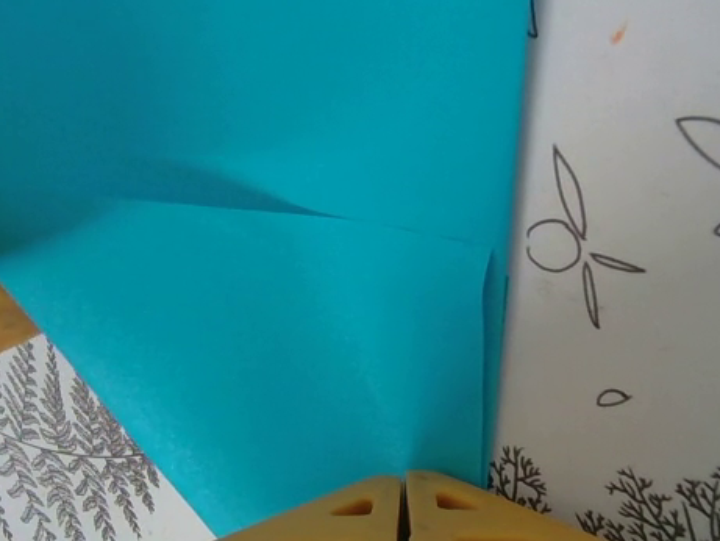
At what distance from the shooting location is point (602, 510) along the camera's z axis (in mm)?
74

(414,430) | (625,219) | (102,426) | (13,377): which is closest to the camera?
(625,219)

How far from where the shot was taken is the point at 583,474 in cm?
7.5

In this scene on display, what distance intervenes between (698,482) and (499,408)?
1.00 inches

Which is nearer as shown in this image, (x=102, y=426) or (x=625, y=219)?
(x=625, y=219)

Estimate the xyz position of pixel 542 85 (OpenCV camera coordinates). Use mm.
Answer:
(21, -21, 70)

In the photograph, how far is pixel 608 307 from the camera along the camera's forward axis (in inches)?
2.74

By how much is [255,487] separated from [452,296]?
0.052 meters

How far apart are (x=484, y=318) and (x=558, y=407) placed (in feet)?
0.048

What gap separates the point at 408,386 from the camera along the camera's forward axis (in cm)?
8.6

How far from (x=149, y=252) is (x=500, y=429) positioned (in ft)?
0.208

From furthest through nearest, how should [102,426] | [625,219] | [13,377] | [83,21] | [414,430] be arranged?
1. [13,377]
2. [102,426]
3. [83,21]
4. [414,430]
5. [625,219]

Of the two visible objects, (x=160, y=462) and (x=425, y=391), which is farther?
(x=160, y=462)

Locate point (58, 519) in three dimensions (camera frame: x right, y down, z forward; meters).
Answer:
(-0.087, 0.072, 0.181)

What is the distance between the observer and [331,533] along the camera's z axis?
7.2 centimetres

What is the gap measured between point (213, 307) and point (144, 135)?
0.032 metres

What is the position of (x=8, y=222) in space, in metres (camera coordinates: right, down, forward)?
(-0.058, -0.008, 0.105)

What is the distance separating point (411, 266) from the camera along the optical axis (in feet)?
0.270

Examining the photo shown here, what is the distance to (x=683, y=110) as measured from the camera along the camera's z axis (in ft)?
0.201

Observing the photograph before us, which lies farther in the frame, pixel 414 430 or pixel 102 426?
pixel 102 426

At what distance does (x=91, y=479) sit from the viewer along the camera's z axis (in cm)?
16.2

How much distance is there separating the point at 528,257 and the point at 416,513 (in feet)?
0.114

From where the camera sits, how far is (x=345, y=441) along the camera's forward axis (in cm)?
9.4
